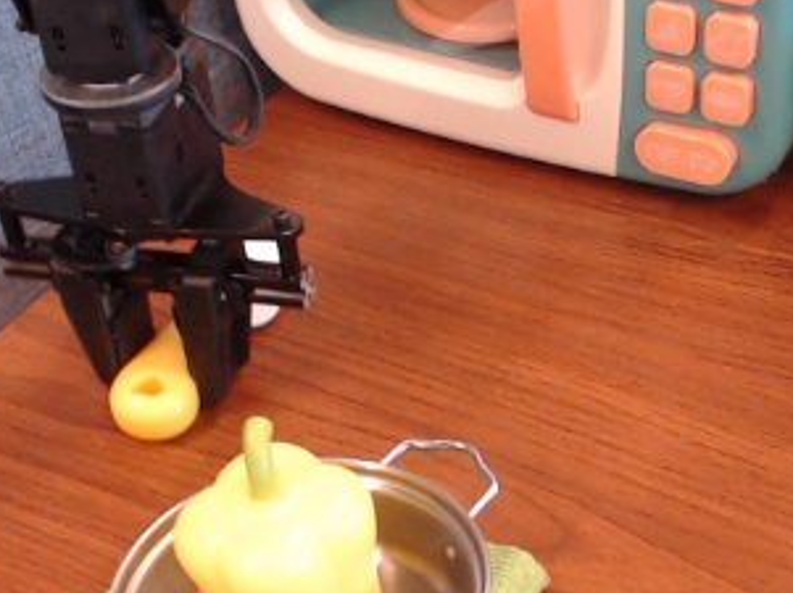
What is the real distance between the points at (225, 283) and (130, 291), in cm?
4.9
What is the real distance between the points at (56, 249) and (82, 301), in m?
0.018
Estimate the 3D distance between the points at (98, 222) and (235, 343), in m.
0.063
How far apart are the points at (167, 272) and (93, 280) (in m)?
0.023
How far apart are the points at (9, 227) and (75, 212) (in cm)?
2.9
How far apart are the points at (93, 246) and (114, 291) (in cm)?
1.6
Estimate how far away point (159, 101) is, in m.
0.453
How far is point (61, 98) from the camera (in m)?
0.446
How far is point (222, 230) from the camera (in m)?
0.478
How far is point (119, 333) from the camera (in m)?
0.517
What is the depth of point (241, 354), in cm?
53.1
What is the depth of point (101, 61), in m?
0.446
